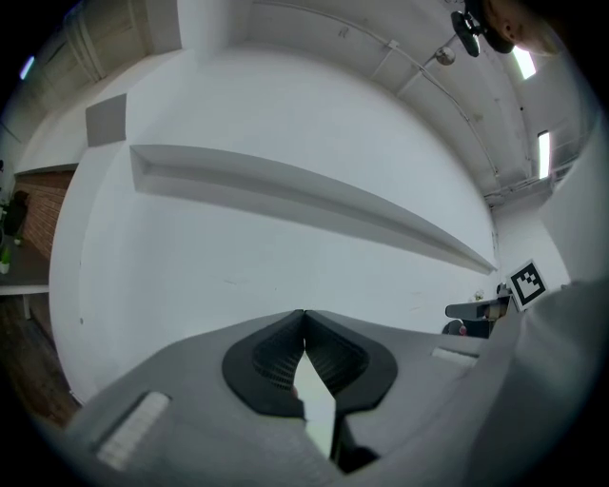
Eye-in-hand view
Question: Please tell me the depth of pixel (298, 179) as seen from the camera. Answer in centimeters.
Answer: 57.4 cm

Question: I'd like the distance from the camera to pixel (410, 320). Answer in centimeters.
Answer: 75.7 cm

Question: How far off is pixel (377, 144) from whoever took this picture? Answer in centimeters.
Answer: 67.0 cm

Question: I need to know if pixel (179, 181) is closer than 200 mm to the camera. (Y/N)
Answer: N

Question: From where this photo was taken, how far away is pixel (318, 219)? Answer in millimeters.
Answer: 681 mm

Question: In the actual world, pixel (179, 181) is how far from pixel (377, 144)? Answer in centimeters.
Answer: 104.1 cm

